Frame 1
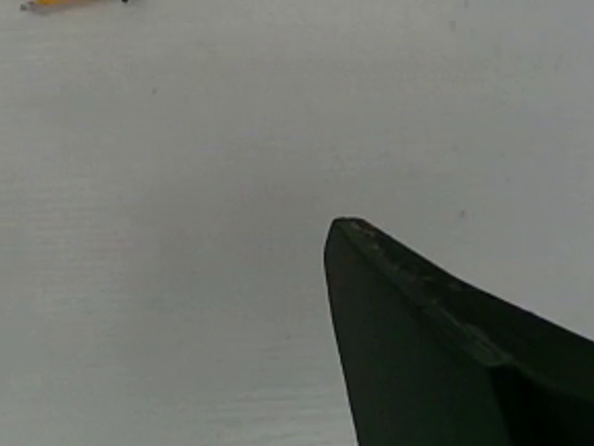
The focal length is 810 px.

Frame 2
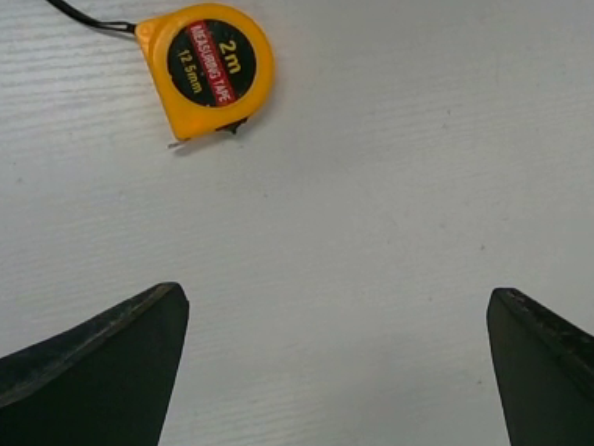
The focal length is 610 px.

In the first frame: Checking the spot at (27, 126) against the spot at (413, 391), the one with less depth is the spot at (413, 391).
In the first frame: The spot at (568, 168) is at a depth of 30.2 centimetres.
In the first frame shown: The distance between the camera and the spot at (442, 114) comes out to 28.3 centimetres.
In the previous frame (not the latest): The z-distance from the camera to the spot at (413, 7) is 26.6 centimetres.
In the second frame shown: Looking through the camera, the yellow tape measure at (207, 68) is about 28.4 centimetres away.
